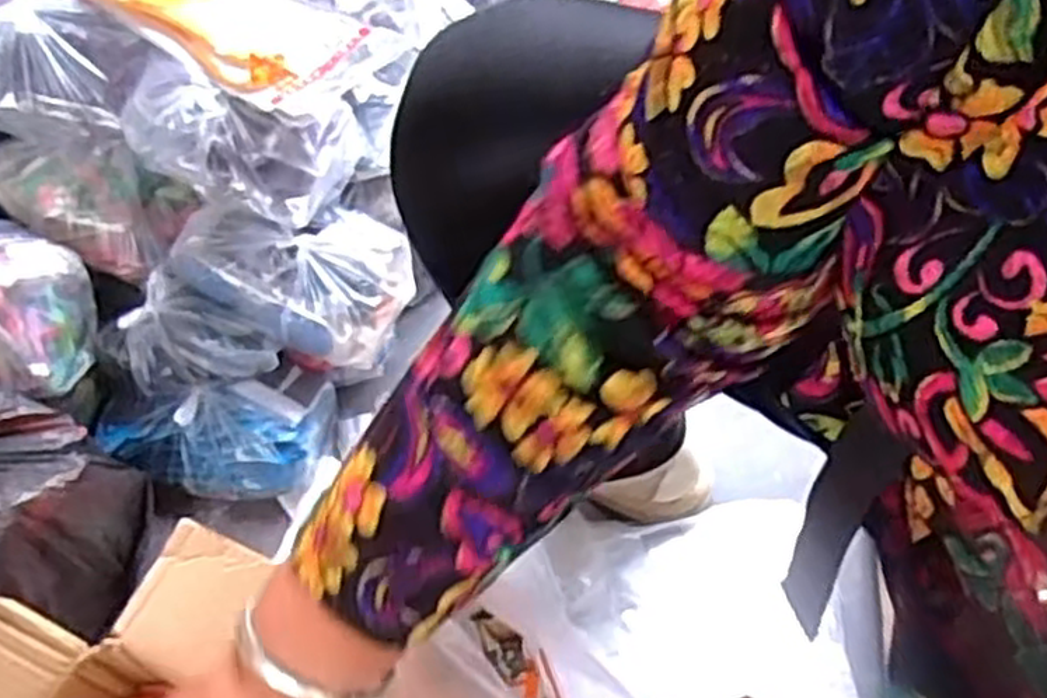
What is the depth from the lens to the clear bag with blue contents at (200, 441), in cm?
76.9
